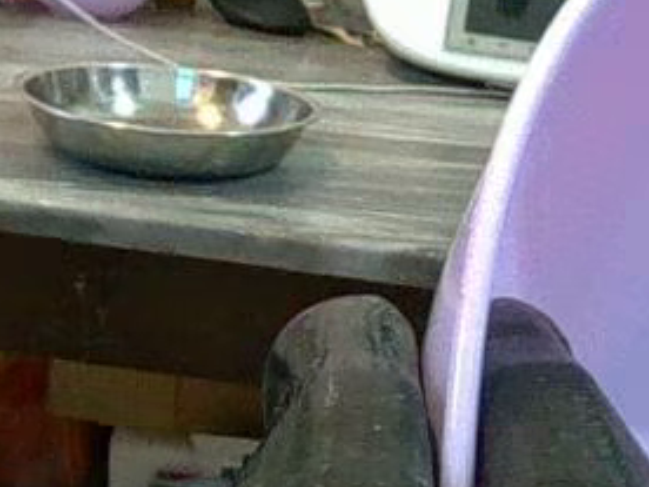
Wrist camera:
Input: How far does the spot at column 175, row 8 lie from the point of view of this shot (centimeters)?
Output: 102.3 cm.
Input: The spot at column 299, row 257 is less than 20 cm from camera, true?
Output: No.
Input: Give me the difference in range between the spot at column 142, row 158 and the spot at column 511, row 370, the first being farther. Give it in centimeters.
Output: 38.2 cm.
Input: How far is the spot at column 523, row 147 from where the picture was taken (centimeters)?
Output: 8.4 cm.
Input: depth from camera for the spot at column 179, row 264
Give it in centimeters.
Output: 43.5 cm.
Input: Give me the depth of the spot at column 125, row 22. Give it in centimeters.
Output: 91.7 cm.
